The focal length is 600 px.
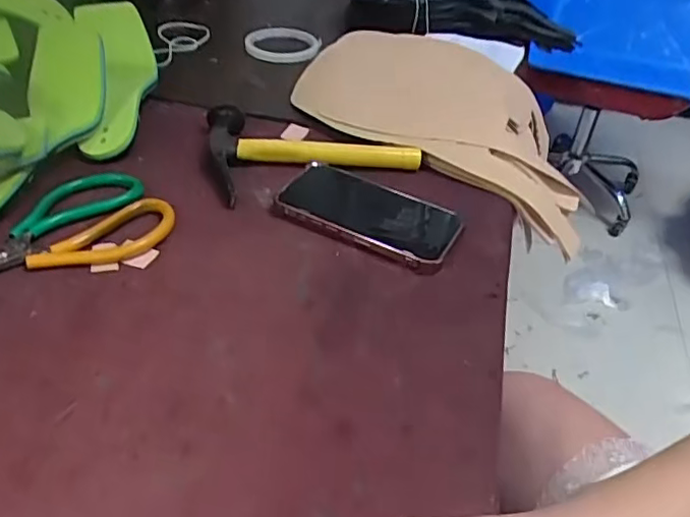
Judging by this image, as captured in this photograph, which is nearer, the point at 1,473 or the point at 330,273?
the point at 1,473

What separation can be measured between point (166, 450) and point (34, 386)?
94mm

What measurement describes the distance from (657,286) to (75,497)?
1.527 meters

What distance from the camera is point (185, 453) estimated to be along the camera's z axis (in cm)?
33.5

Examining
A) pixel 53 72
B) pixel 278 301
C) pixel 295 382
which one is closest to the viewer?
pixel 295 382

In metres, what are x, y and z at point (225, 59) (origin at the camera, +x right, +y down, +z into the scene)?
(-0.144, -0.240, 0.724)

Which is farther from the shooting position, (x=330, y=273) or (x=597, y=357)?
(x=597, y=357)

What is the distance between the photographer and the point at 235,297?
0.425m

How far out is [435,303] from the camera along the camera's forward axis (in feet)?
1.420

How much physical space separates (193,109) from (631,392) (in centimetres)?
105.3

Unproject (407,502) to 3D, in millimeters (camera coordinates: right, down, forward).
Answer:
(33, 129, 318)

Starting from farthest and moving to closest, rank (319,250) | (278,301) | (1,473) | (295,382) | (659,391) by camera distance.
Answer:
(659,391) → (319,250) → (278,301) → (295,382) → (1,473)

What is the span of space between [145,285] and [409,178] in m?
0.254

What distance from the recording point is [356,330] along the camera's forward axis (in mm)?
408

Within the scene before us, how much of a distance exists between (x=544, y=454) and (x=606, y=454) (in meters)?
0.049

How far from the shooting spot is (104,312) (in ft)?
1.336

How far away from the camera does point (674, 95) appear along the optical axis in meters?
1.391

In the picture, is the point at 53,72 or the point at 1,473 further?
the point at 53,72

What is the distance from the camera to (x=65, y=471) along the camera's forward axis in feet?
1.044

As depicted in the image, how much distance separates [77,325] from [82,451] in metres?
0.097

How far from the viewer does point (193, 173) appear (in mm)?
521

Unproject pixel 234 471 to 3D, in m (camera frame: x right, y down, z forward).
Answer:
(-0.061, 0.117, 0.330)

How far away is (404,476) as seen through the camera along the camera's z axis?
0.330 m
